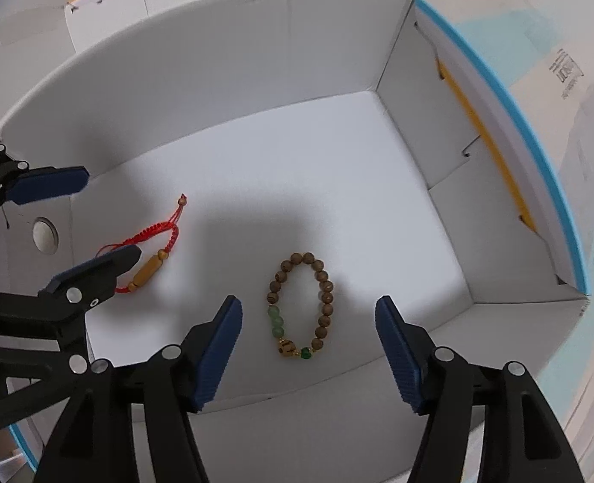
Input: Determine the distance from the spot at pixel x=349, y=166 to the spot at pixel x=486, y=150. Report lengths in cm. Round it.
Output: 11 cm
Input: Determine the distance from the spot at pixel x=363, y=310 to the spot at pixel x=124, y=57. Report lengths in cm. Round it.
Output: 26 cm
Input: Determine the distance from the spot at pixel x=482, y=72 to the spot at pixel x=189, y=365. Report lengths in cm. Round it.
Output: 21 cm
Input: depth from camera for the spot at pixel x=349, y=166
Report lengths in cm. Round it.
Output: 21 cm
